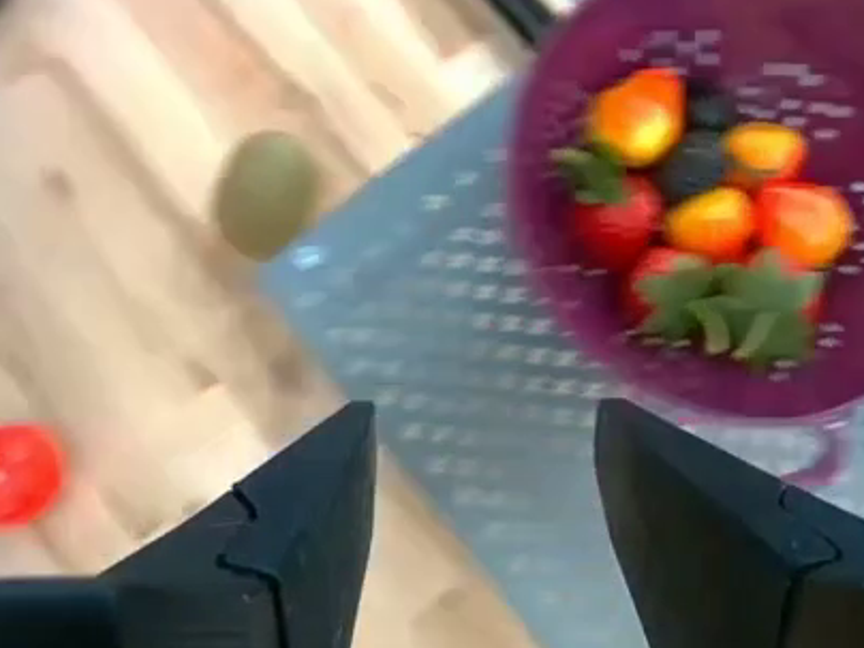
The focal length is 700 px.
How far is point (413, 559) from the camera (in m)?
0.389
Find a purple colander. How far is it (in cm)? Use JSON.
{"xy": [741, 16], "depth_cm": 23.9}
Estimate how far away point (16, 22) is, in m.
0.422
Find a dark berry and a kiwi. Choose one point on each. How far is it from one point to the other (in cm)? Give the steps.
Dark berry: pixel (691, 170), depth ≈ 24.4 cm
Kiwi: pixel (270, 180), depth ≈ 36.9 cm
Offset in the image plane ≈ 17.8 cm
Depth offset = 36.9 − 24.4 = 12.5 cm
Total distance = √(offset in the image plane² + depth offset²) = √(17.8² + 12.5²) = 21.8 cm
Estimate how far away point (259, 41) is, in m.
0.427
